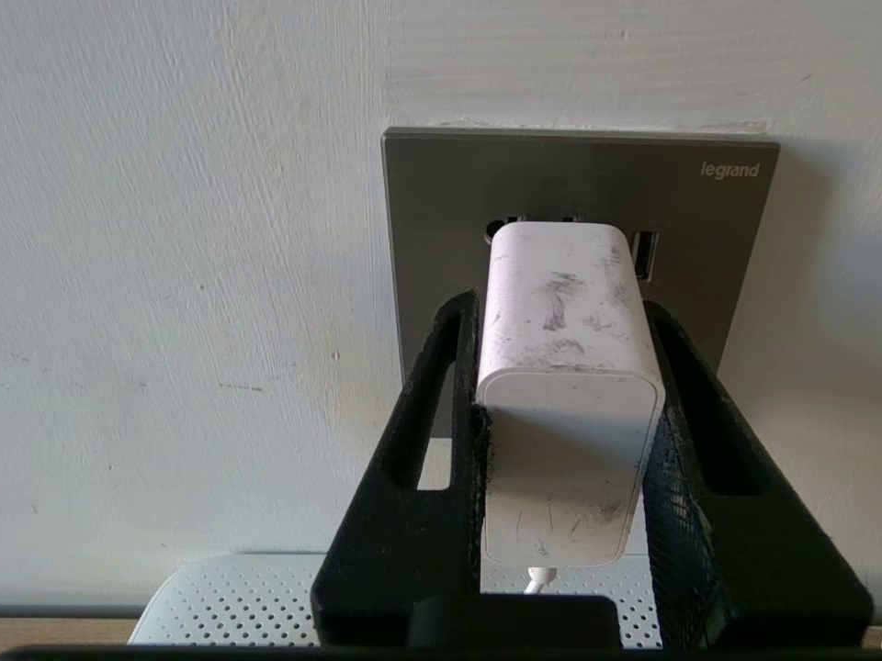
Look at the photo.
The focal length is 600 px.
Question: Would a 1 cm gap between the fingers be too small for the adapter at pixel (567, 386)? Write 1 for yes and 0 for no.
Answer: 1

Question: which way does the white router at pixel (227, 598) need to move to get to the adapter at pixel (567, 386)? left or right?
Answer: Right

Question: Please say whether the dark grey Legrand wall socket at pixel (694, 210) appears left or right of the white router at pixel (227, 598) in the photo.
Answer: Right

Question: which direction in depth does the adapter at pixel (567, 386) travel to get to the white router at pixel (227, 598): farther from the camera or closer to it?
Answer: Farther

Question: Toward the adapter at pixel (567, 386), does the dark grey Legrand wall socket at pixel (694, 210) need to move up or down in the image?
Answer: Down

Question: If the dark grey Legrand wall socket at pixel (694, 210) were slid to the white router at pixel (227, 598), which way would it move in the image, down or up?
Answer: Down

